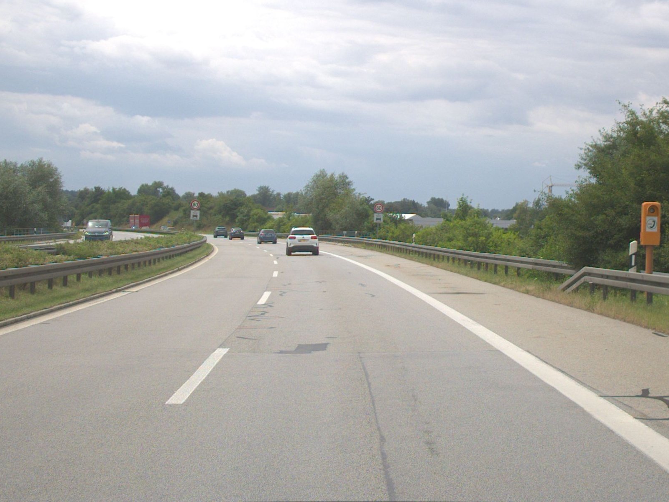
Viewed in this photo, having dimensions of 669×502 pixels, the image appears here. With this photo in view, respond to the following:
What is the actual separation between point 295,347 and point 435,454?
9.38 metres

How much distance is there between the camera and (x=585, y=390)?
13685mm

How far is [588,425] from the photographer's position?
1116 cm

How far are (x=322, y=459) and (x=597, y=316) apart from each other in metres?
16.4

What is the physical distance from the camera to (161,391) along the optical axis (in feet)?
45.7

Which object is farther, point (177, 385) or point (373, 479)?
point (177, 385)

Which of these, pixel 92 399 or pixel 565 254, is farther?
pixel 565 254

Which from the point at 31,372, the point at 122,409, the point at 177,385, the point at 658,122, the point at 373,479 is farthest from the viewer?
the point at 658,122

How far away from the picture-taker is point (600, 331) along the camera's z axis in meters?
21.7

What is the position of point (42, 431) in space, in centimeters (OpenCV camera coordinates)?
(-227, 139, 1113)

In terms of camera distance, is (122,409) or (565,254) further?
(565,254)

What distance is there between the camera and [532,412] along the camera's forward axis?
1203 centimetres

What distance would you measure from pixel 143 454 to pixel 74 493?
57.2 inches

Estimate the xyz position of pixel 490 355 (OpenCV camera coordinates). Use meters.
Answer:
(1.91, 1.28, 17.54)

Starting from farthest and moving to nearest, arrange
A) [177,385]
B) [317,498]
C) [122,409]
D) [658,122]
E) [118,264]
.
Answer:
[118,264] → [658,122] → [177,385] → [122,409] → [317,498]

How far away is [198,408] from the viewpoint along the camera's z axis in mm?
12542

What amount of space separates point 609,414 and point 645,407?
603 millimetres

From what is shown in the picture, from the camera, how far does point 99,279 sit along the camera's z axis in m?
37.3

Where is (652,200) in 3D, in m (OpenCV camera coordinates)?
(7.20, -1.15, 32.33)

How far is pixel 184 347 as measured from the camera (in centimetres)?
1936

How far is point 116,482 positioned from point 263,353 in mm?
9513

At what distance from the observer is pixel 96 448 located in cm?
1014

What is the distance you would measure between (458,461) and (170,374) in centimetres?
641
